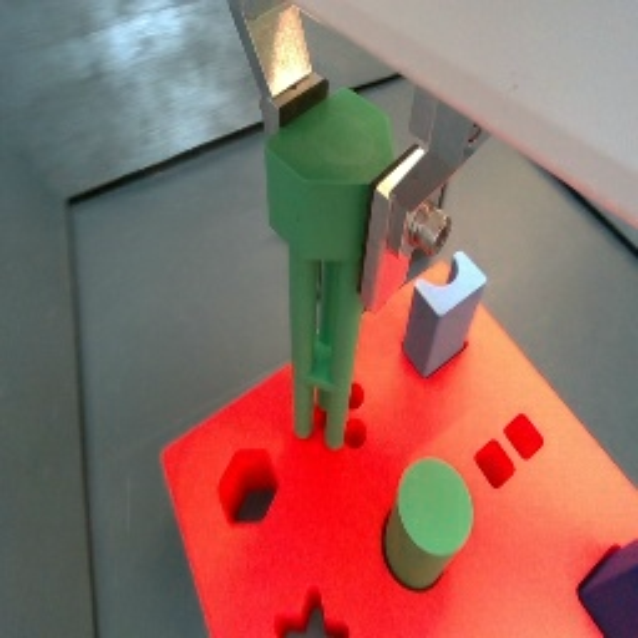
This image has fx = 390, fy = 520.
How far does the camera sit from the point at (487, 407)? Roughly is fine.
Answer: about 25 centimeters
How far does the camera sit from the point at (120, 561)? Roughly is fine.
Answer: about 26 centimeters
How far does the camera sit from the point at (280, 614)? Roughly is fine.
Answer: about 20 centimeters
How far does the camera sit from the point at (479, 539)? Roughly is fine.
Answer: about 21 centimeters
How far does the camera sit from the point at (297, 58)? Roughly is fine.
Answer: about 13 centimeters
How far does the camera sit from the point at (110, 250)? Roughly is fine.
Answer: about 40 centimeters
